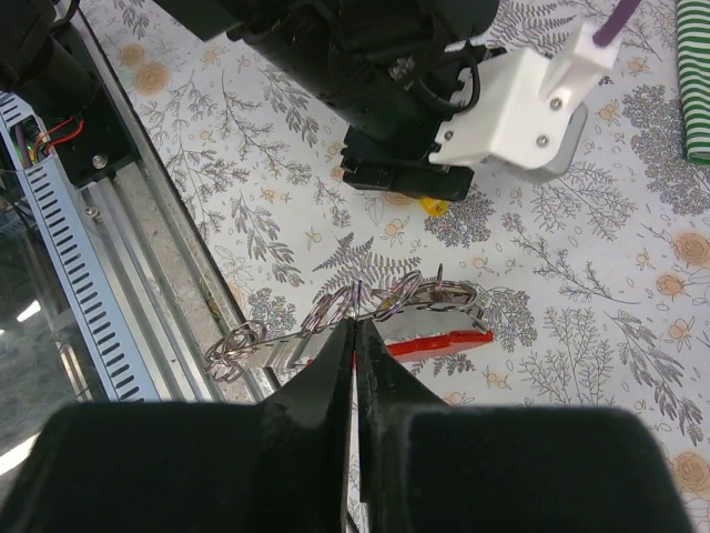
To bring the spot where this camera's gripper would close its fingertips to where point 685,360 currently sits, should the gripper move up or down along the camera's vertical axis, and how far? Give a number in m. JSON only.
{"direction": "down", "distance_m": 0.052}

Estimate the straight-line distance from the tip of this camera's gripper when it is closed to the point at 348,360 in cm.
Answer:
4.2

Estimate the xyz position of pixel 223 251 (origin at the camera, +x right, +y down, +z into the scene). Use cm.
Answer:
(-12.4, -1.8, 39.7)

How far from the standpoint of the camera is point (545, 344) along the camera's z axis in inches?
13.88

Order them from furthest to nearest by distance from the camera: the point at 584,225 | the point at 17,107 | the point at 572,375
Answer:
the point at 17,107 → the point at 584,225 → the point at 572,375

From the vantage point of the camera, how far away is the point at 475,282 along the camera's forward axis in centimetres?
37.0

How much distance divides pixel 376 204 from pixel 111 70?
1.075 feet

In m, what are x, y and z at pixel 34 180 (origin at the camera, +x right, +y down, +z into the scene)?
(-0.327, -0.092, 0.433)

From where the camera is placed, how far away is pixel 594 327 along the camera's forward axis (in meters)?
0.352

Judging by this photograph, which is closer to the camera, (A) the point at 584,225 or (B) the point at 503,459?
(B) the point at 503,459

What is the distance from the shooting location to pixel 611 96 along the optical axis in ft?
1.318

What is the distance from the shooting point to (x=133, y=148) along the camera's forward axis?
422 mm

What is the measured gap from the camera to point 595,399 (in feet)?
1.113

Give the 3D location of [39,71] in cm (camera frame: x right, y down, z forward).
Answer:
(-28.0, -17.5, 37.7)

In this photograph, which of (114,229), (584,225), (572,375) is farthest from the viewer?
(114,229)

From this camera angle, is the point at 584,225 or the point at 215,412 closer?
the point at 215,412

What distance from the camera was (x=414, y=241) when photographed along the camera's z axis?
38.4 cm

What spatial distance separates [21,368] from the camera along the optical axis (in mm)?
385

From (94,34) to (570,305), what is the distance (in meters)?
0.563

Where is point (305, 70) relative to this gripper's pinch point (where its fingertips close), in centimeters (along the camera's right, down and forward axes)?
(-2.6, -11.9, 6.6)

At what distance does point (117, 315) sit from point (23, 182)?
0.181 m

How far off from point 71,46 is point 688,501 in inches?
27.57

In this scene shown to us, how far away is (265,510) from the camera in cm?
3.0

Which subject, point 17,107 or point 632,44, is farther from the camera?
point 17,107

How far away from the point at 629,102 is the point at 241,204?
0.374 m

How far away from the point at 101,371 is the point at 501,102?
0.381 metres

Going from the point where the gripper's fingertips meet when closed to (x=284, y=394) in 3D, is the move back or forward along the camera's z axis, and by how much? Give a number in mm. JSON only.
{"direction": "back", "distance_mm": 66}
